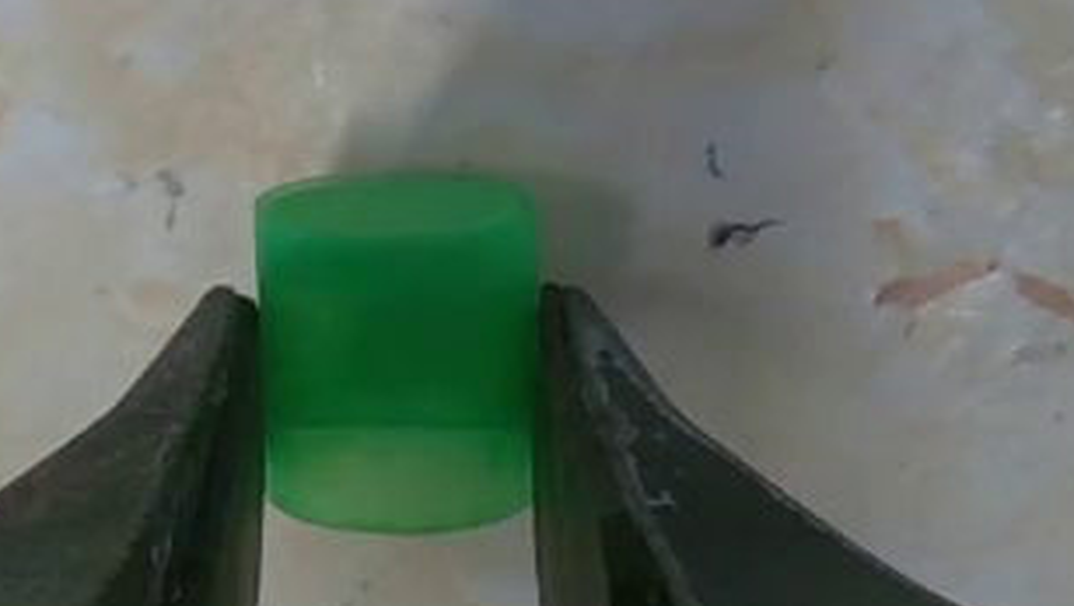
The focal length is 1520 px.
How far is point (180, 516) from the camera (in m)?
0.088
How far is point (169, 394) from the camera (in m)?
0.108
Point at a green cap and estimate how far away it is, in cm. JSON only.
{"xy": [393, 253], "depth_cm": 13.4}
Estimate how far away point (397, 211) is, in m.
0.137
